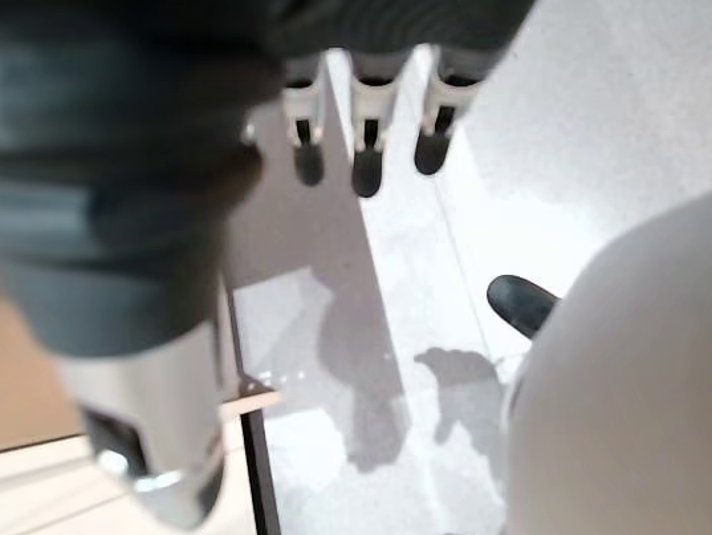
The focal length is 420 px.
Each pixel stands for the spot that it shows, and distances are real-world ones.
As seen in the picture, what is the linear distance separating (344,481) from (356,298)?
0.288 metres

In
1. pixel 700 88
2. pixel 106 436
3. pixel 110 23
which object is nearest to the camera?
pixel 110 23

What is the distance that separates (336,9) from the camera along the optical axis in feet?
0.220

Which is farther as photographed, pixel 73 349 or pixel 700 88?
pixel 700 88

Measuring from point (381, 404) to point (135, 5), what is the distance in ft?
2.142

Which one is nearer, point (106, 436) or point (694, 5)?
point (106, 436)

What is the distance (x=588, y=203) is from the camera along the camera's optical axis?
62.6 cm

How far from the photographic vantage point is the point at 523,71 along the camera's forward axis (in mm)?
673

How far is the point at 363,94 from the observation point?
0.505ft

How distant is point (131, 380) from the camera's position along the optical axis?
0.213ft

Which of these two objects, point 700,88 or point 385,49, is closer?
point 385,49

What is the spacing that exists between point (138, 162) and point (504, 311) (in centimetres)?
58.3

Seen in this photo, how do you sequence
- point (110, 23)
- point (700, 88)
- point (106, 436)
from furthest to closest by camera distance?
point (700, 88) > point (106, 436) > point (110, 23)

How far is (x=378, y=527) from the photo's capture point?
62.5cm

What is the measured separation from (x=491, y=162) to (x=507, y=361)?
0.293m

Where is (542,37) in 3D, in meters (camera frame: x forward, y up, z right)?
(0.675, 0.341, 0.275)

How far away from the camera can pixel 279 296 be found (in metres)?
0.716

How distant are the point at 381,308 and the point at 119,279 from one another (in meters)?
0.619

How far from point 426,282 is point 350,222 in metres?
0.158

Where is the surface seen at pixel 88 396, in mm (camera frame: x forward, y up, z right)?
(66, -22, -46)

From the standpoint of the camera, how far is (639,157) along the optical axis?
24.49 inches

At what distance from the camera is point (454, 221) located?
0.661m

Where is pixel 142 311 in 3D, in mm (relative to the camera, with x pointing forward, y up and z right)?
(60, -7, -32)
